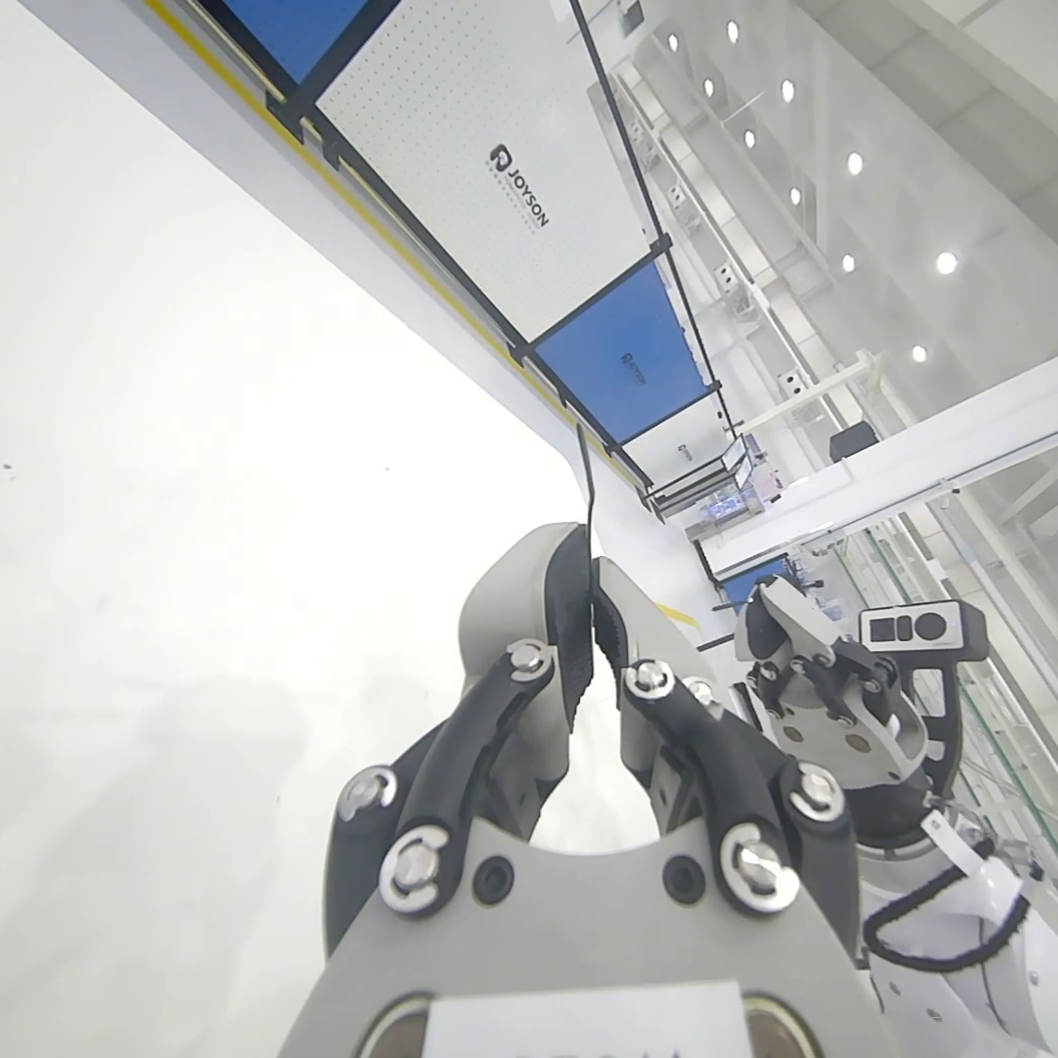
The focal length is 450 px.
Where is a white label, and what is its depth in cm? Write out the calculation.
Pixel: (660, 1019)
Edge pixels: (428, 1019), (744, 1019)
Span in the image = 744 - 428 = 316 px
Actual span ≈ 3.8 cm
Depth = focal length × actual span / span in the image = 450 × 3.8 / 316 = 5.4 cm
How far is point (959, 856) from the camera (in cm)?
20.5
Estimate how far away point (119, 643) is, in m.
0.170
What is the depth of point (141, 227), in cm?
25.0
